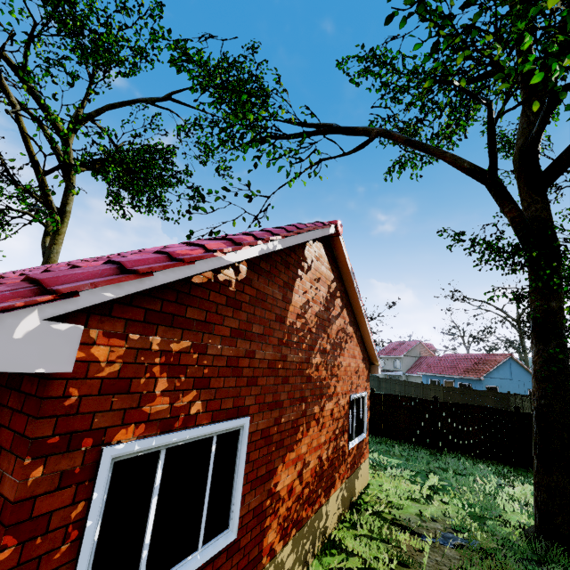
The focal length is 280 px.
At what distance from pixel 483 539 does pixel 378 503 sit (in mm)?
2440

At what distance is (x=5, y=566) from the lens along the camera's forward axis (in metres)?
1.75

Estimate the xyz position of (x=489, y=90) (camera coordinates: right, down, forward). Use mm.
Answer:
(9985, -9506, 13922)

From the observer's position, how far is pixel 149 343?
105 inches

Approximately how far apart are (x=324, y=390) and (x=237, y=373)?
131 inches

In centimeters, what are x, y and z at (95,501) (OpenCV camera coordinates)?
(-145, 166, 218)

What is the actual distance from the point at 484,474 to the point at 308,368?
436 inches

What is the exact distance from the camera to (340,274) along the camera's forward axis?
788 centimetres

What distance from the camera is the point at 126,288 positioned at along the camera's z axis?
2189mm

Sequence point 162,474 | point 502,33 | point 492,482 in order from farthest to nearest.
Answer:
point 492,482, point 502,33, point 162,474

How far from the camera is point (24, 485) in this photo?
1.84 m

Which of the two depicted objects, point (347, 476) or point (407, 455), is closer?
point (347, 476)

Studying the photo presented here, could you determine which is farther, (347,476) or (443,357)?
(443,357)

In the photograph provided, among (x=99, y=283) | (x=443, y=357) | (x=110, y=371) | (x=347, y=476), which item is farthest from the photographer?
(x=443, y=357)

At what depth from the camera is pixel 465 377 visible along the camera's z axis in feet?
120

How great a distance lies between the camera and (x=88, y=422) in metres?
2.19

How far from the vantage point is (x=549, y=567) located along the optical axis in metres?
5.84

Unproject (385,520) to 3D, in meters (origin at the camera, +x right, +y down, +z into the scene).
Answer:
(2.54, 5.97, 7.23)

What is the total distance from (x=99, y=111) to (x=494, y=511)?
105ft

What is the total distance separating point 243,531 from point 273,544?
102 cm

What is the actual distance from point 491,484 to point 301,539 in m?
8.90

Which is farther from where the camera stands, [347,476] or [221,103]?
[221,103]

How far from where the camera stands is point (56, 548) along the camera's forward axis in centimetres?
198
